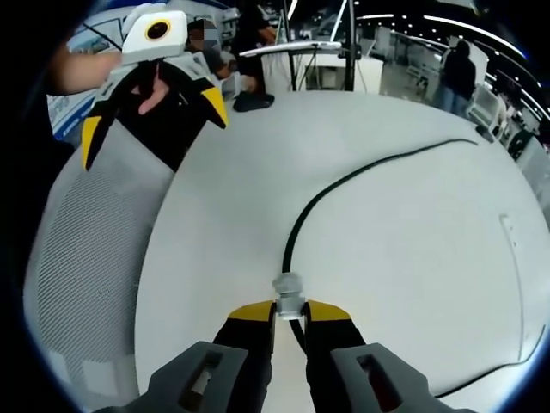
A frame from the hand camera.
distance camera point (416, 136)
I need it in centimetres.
Around 27.3 cm
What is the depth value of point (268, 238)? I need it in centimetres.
Around 18.1 cm
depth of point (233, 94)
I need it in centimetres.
Around 131.3 cm
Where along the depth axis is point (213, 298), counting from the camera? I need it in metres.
Around 0.150 m
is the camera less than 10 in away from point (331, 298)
Yes
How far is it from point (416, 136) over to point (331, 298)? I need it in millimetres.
Around 350 mm
